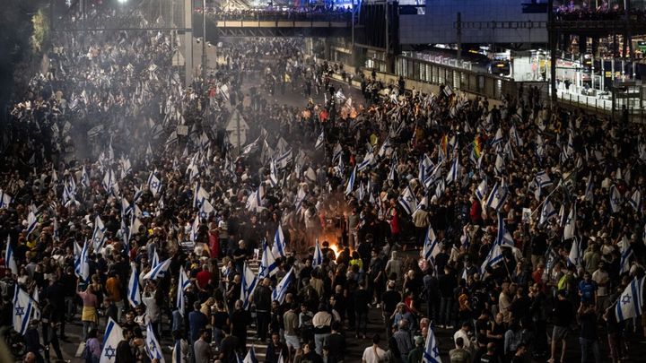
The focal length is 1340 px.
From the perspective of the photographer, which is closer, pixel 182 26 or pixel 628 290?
pixel 628 290

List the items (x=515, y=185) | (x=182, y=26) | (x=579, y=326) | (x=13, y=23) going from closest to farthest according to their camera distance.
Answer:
(x=579, y=326)
(x=515, y=185)
(x=13, y=23)
(x=182, y=26)

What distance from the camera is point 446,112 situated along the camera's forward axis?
149 feet

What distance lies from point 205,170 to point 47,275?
43.8 feet

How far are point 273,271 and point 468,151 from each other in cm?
1442

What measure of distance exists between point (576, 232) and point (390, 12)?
54.8 meters

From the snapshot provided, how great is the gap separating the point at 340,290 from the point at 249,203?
9.47m

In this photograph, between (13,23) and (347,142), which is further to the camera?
(13,23)

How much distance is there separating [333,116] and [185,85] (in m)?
22.8

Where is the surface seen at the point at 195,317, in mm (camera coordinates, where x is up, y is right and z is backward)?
(-2009, -1884, -19672)

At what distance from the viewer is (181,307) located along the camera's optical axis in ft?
67.8

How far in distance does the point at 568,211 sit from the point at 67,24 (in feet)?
173

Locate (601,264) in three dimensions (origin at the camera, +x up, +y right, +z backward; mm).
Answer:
(-1322, 4414, -21156)

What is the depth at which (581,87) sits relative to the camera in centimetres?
5575

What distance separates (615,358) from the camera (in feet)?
64.0

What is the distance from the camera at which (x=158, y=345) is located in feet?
58.2

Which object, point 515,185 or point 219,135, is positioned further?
point 219,135

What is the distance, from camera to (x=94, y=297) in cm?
2127

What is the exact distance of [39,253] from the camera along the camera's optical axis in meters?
24.6

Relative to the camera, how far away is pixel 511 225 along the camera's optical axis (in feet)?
86.2

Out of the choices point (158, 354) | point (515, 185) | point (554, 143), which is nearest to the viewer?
point (158, 354)

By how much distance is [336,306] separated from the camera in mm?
21047

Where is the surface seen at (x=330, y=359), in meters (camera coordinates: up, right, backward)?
(-2.46, 0.11, -18.39)
